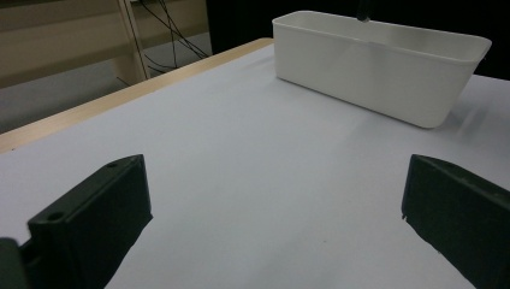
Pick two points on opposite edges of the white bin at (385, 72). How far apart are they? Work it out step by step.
Physical span ~ 26.4 cm
Opposite edges: (272, 24), (464, 86)
Apparent span = sqrt((464 - 272)**2 + (86 - 24)**2) = 202 px
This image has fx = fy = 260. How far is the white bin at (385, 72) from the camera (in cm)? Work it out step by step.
Depth = focal length * physical span / apparent span = 260 * 26.4 / 202 = 34.0 cm
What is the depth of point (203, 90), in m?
0.44
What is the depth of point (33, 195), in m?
0.26
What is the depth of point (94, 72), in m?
2.12
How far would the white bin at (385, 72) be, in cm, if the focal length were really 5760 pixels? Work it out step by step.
Depth = focal length * physical span / apparent span = 5760 * 26.4 / 202 = 752.8 cm
